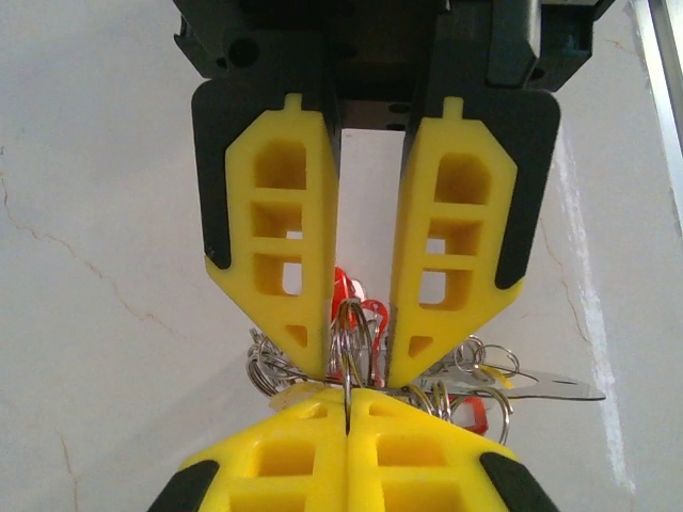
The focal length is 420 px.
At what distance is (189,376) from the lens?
0.287 metres

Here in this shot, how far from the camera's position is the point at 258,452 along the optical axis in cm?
6.9

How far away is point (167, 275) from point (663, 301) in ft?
1.050

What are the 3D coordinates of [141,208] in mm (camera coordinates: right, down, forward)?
(-148, -35, 309)

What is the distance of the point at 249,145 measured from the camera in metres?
0.083

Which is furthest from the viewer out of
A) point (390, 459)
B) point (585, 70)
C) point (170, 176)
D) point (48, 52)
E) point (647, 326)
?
point (48, 52)

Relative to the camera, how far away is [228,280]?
0.091 metres

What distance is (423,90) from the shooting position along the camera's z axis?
0.081 m

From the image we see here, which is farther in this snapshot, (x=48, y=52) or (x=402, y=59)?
(x=48, y=52)

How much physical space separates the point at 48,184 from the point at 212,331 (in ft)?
0.594

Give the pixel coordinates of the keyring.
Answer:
[350,336]

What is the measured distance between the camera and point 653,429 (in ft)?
0.784

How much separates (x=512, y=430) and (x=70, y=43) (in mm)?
436

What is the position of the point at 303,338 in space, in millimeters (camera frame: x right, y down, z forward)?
(-9, 19, 96)

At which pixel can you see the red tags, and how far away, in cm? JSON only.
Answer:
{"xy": [344, 286], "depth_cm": 26.7}

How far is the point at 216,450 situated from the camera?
0.218 ft

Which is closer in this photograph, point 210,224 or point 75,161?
point 210,224

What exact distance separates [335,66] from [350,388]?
7.3 centimetres

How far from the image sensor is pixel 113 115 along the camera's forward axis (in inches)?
12.71
